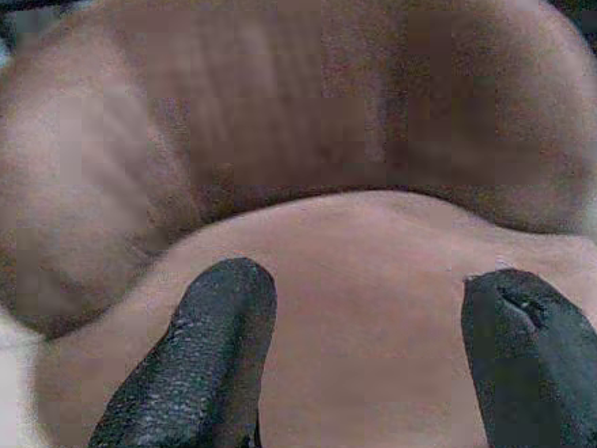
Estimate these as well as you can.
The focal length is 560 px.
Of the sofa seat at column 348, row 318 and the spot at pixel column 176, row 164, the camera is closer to the sofa seat at column 348, row 318.
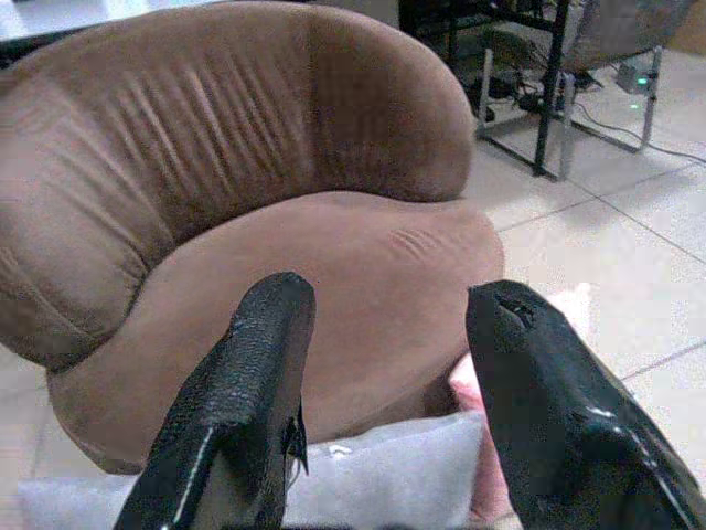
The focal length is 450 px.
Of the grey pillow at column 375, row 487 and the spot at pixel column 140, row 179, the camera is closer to the grey pillow at column 375, row 487.
